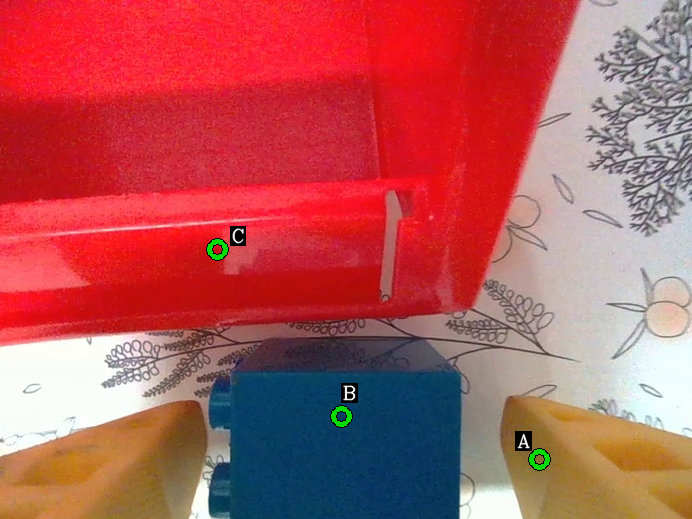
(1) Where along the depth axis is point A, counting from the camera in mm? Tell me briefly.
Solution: The camera is separated from point A by 78 mm.
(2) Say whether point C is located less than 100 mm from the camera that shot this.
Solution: Yes.
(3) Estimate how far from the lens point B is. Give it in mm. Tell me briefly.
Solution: The camera sees point B at a depth of 69 mm.
